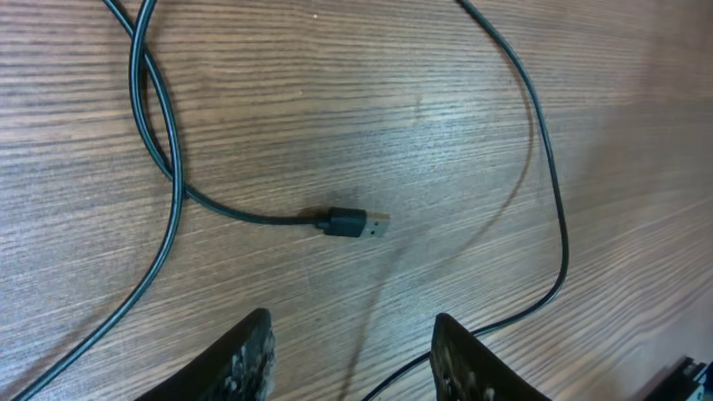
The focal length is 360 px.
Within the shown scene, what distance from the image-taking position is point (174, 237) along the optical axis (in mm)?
135

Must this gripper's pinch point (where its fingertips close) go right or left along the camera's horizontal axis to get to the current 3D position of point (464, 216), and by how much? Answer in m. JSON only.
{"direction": "right", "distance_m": 0.065}

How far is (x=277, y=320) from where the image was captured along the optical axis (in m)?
0.165

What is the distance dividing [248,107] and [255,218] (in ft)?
0.149

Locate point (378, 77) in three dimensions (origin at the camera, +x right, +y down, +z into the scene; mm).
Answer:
(10, -60, 174)

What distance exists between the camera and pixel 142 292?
131mm

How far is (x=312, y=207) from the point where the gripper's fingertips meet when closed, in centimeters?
8.0

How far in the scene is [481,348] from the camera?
0.072 meters

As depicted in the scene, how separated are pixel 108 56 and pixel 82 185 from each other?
44mm

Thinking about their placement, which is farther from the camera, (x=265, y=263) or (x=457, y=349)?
(x=265, y=263)

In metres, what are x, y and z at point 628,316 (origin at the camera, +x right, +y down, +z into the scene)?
(0.280, 0.119, 0.368)

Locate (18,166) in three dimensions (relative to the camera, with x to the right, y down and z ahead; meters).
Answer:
(-0.106, -0.011, 0.112)

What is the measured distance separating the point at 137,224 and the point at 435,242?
14.8 cm

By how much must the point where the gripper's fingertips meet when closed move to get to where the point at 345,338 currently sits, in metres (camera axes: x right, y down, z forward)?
(-0.005, 0.037, 0.091)

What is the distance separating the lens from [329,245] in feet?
0.568

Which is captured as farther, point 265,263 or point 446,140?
point 446,140

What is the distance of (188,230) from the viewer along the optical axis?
0.140m

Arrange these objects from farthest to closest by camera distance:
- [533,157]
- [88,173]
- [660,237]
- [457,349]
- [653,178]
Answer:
[660,237] > [653,178] > [533,157] > [88,173] > [457,349]

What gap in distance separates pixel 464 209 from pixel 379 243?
0.204ft

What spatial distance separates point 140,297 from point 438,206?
150mm

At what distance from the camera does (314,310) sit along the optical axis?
175mm

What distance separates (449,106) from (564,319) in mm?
218

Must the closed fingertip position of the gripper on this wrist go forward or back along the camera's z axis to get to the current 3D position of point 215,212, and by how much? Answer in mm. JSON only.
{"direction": "forward", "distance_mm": 49}

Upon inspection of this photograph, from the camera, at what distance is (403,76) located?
0.595 feet

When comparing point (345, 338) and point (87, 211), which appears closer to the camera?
point (87, 211)

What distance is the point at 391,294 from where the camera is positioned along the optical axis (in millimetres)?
198

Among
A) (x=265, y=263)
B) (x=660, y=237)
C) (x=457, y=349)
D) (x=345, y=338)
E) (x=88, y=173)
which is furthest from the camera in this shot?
(x=660, y=237)
